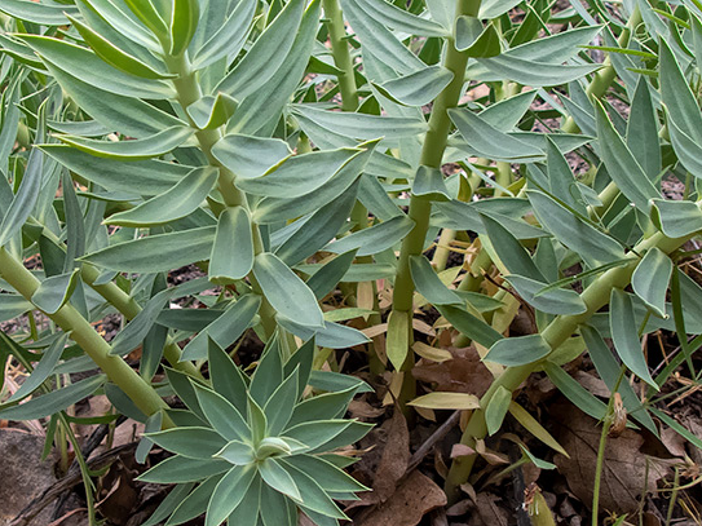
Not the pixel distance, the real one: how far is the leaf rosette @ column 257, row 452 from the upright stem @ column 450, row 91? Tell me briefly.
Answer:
Roughly 15.2 cm.
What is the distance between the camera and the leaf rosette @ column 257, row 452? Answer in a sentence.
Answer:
I'd estimate 36.3 cm.
